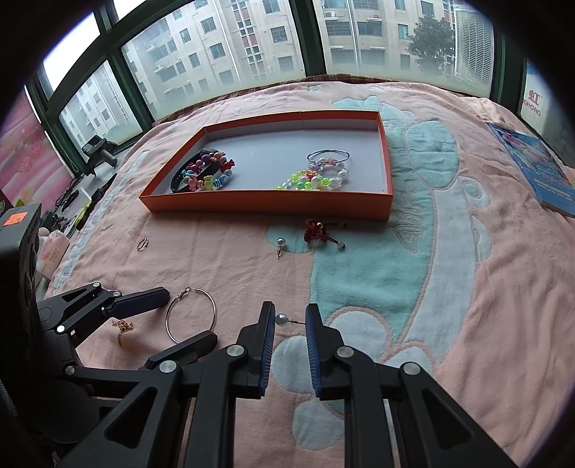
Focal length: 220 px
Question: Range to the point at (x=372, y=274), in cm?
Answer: Roughly 15.3 cm from the viewpoint.

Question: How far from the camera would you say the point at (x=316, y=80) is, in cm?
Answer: Roughly 45.1 cm.

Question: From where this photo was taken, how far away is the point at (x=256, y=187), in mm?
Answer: 238 mm or so.

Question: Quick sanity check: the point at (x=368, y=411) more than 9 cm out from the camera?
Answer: No.

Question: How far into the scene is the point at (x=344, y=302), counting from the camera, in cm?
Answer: Somewhere near 14.6 cm.

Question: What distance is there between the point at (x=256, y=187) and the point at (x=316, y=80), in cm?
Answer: Roughly 44.0 cm in a straight line.

